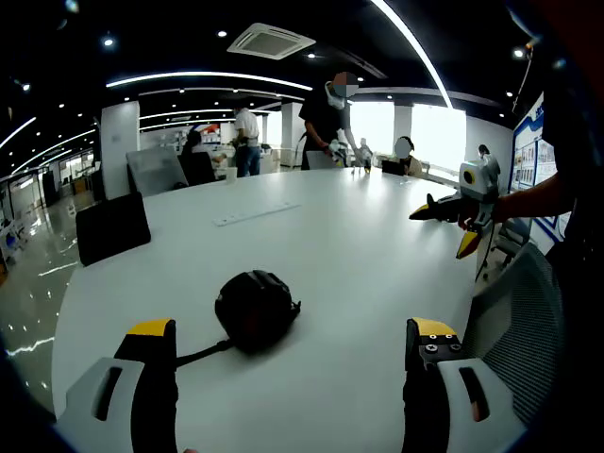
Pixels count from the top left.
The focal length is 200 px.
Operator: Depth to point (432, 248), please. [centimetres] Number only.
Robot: 43
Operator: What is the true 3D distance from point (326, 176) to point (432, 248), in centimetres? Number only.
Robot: 97
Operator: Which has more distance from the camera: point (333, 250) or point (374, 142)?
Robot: point (374, 142)
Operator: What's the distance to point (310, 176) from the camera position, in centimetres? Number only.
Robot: 126
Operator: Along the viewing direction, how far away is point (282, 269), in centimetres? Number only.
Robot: 36
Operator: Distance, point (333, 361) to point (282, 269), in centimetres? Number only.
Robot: 20
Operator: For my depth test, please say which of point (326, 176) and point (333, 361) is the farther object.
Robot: point (326, 176)
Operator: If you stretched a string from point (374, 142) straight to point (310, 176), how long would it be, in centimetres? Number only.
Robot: 502
